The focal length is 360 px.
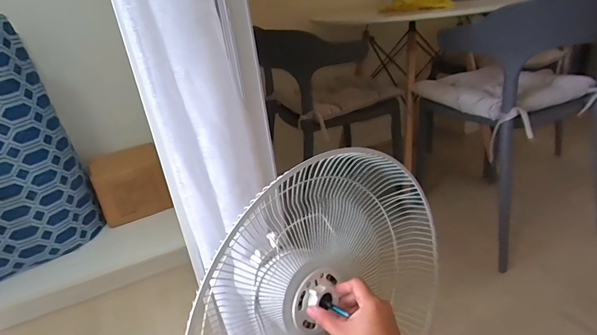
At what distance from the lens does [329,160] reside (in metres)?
0.495

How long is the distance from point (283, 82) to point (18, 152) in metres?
0.895

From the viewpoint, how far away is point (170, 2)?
45.8 centimetres

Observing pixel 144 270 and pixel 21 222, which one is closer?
pixel 21 222

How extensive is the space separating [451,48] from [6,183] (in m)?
1.665

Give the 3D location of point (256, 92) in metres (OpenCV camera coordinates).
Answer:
(-0.071, -0.127, 0.609)

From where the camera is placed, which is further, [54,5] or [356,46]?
[356,46]

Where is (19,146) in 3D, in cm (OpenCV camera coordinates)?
(-83.1, -6.1, 105.4)

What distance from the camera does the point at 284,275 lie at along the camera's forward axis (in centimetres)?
61.2

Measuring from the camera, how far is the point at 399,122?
4.426ft

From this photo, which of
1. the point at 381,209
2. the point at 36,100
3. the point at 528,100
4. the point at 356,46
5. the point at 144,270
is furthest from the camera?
the point at 356,46

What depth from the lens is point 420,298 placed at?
2.094 ft

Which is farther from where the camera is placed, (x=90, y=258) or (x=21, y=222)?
(x=90, y=258)

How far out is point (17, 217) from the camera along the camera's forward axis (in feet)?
3.613

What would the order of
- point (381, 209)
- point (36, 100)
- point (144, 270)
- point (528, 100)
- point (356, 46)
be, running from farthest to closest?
1. point (356, 46)
2. point (144, 270)
3. point (528, 100)
4. point (36, 100)
5. point (381, 209)

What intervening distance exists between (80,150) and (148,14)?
1.274m

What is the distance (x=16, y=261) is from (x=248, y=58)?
1106 mm

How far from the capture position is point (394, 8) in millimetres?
1264

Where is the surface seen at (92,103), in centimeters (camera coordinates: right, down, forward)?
(-83.5, -26.0, 144.1)

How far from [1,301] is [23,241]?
10.33 inches

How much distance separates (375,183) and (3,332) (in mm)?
1336

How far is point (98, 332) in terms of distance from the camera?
111.7 cm

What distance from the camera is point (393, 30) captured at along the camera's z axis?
4.707ft
